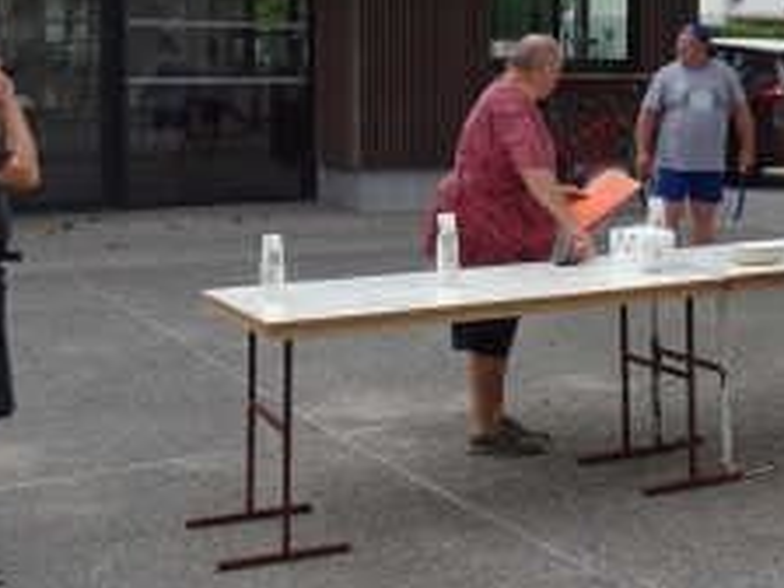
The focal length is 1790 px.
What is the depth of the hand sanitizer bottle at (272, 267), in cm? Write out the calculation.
Opposite edges: (272, 233), (272, 300)
Real size: about 22.5 cm
Apparent size = 300 - 233 = 67 px
Distance from the camera = focal length * real size / apparent size = 1790 * 22.5 / 67 = 601.1 cm
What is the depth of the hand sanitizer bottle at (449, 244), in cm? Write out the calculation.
Opposite edges: (446, 212), (447, 286)
Real size: about 25.8 cm
Apparent size = sqrt((447 - 446)^2 + (286 - 212)^2) = 74 px
Distance from the camera = focal length * real size / apparent size = 1790 * 25.8 / 74 = 624.1 cm
